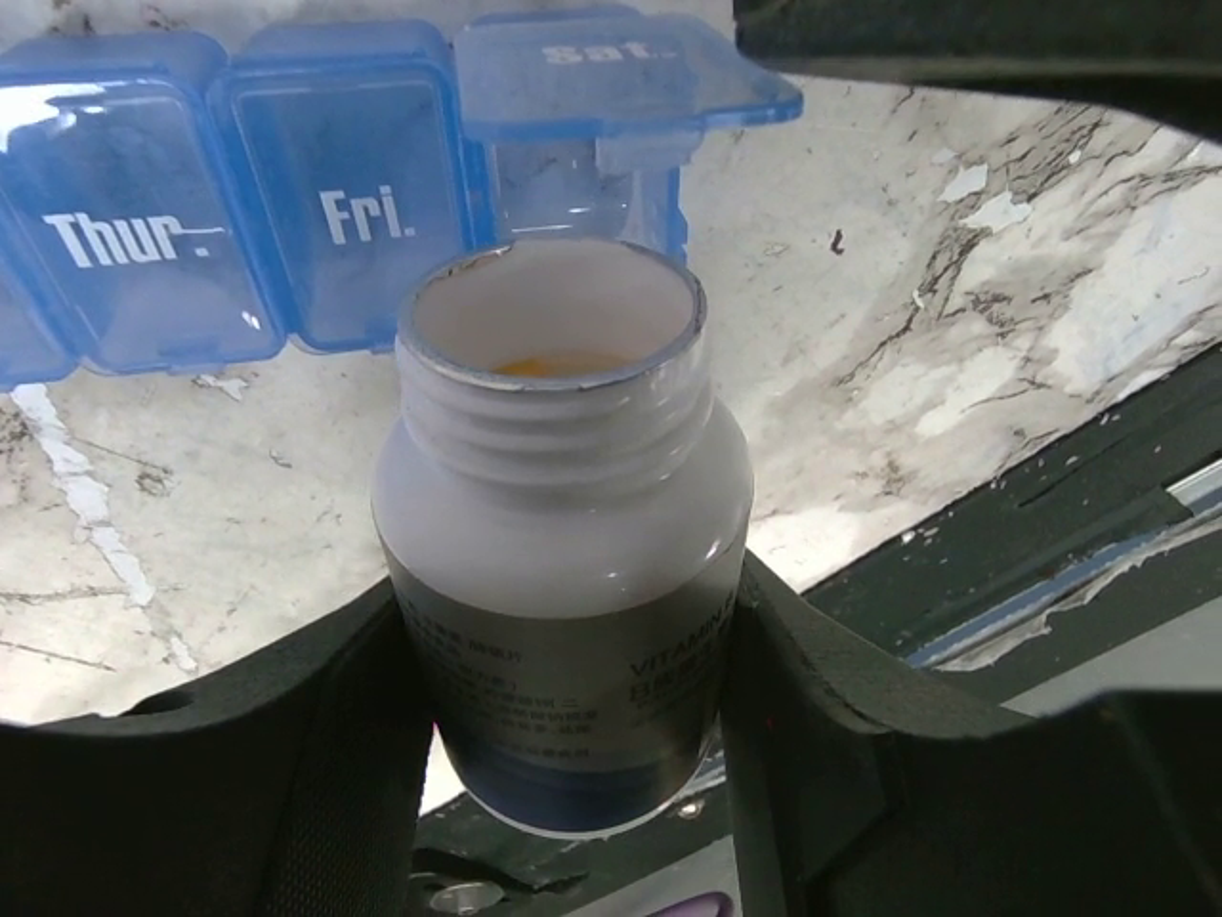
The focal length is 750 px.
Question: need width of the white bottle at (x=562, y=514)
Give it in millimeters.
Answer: 46 millimeters

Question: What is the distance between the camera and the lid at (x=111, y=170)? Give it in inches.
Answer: 3.4 inches

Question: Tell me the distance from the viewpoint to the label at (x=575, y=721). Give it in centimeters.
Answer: 9.6 centimeters

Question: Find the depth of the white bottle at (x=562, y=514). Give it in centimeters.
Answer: 8.2 centimeters

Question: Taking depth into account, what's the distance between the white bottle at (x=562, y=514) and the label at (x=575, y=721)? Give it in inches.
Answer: 1.2 inches

